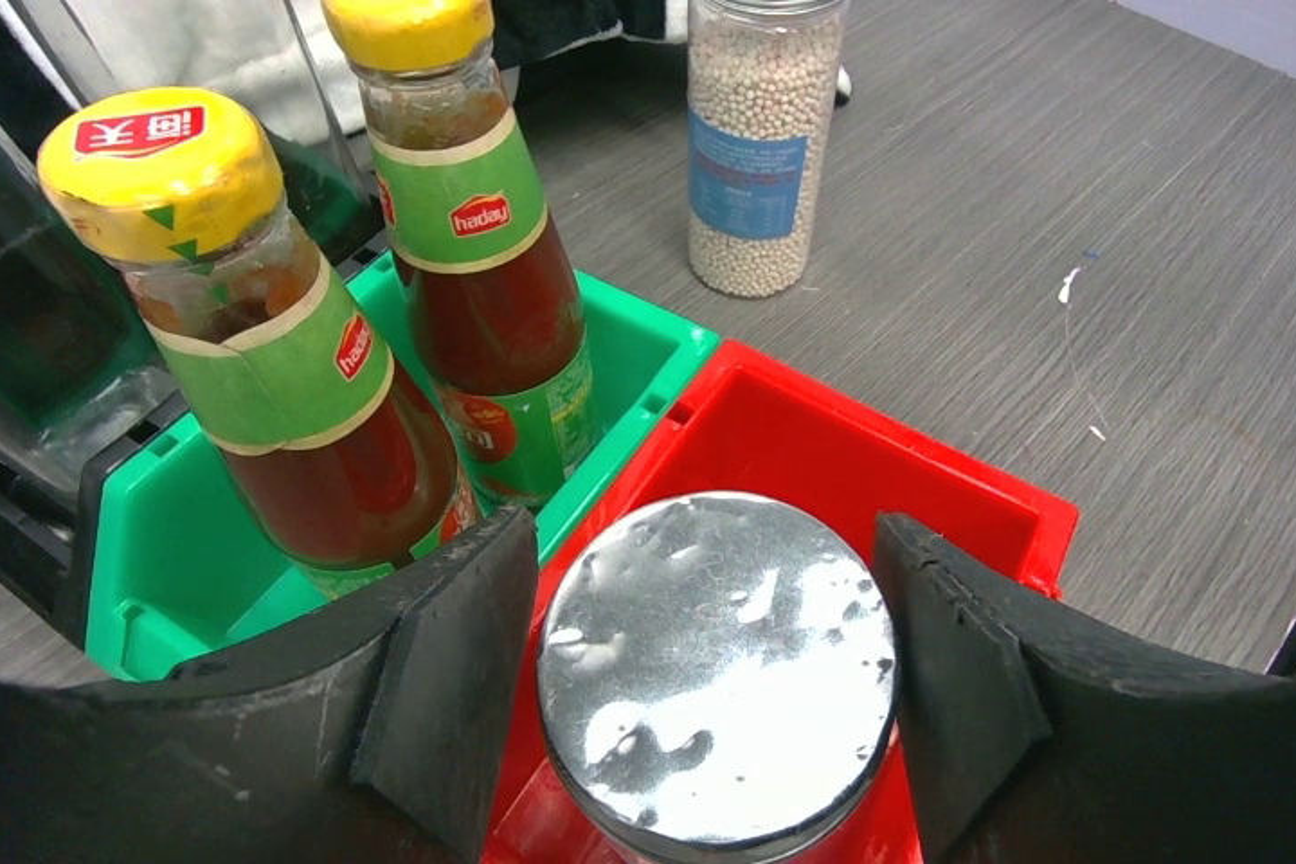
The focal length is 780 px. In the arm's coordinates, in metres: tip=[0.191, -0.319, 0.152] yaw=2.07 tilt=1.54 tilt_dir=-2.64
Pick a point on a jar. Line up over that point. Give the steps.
Jar: at (765, 44)
Spot straight below the gripper: (703, 530)
Offset right in the image ≈ 0.019 m
Offset up in the image ≈ 0.196 m
Image right, in the arm's axes = (cos(yaw), sin(yaw)) = (cos(2.07), sin(2.07)) = (-0.479, 0.878)
Image up, in the arm's axes = (-sin(yaw), cos(yaw)) = (-0.878, -0.479)
Move = offset right · image right + offset up · image up = 0.019 · (-0.479, 0.878) + 0.196 · (-0.878, -0.479) = (-0.181, -0.077) m
Goal = tip + move = (0.191, -0.319) + (-0.181, -0.077) = (0.010, -0.396) m
Length of the move = √((-0.181)² + (-0.077)²) = 0.197 m
Lined up before moving (within 0.02 m)? 0.197 ≥ 0.02, so no
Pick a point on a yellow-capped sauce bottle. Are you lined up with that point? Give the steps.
Yellow-capped sauce bottle: at (485, 270)
Spot straight below the gripper: (703, 530)
Offset right in the image ≈ -0.056 m
Offset up in the image ≈ 0.076 m
Image right, in the arm's axes = (cos(yaw), sin(yaw)) = (cos(2.07), sin(2.07)) = (-0.479, 0.878)
Image up, in the arm's axes = (-sin(yaw), cos(yaw)) = (-0.878, -0.479)
Move = offset right · image right + offset up · image up = -0.056 · (-0.479, 0.878) + 0.076 · (-0.878, -0.479) = (-0.040, -0.086) m
Goal = tip + move = (0.191, -0.319) + (-0.040, -0.086) = (0.151, -0.405) m
Length of the move = √((-0.040)² + (-0.086)²) = 0.095 m
Lined up (within 0.02 m)? 0.095 ≥ 0.02, so no
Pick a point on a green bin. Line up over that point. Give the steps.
Green bin: at (198, 585)
Spot straight below the gripper: (703, 530)
Offset right in the image ≈ -0.161 m
Offset up in the image ≈ 0.037 m (measured parallel to the ground, though from here the point appears below the landing spot)
Image right, in the arm's axes = (cos(yaw), sin(yaw)) = (cos(2.07), sin(2.07)) = (-0.479, 0.878)
Image up, in the arm's axes = (-sin(yaw), cos(yaw)) = (-0.878, -0.479)
Move = offset right · image right + offset up · image up = -0.161 · (-0.479, 0.878) + 0.037 · (-0.878, -0.479) = (0.045, -0.159) m
Goal = tip + move = (0.191, -0.319) + (0.045, -0.159) = (0.236, -0.478) m
Length of the move = √(0.045² + (-0.159)²) = 0.165 m
Lined up before moving (within 0.02 m)? 0.165 ≥ 0.02, so no
